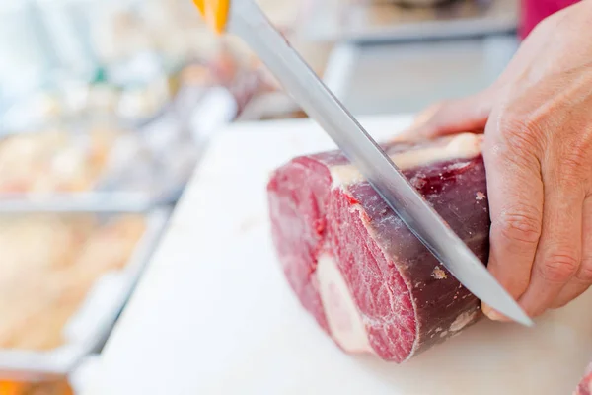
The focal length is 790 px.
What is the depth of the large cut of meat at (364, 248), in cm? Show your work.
Edges: (386, 143), (386, 360)
Physical size: about 13.2 cm
Size in the image = 360 - 143 = 217 px
Distance from the camera = focal length * physical size / size in the image = 790 * 13.2 / 217 = 48.1 cm
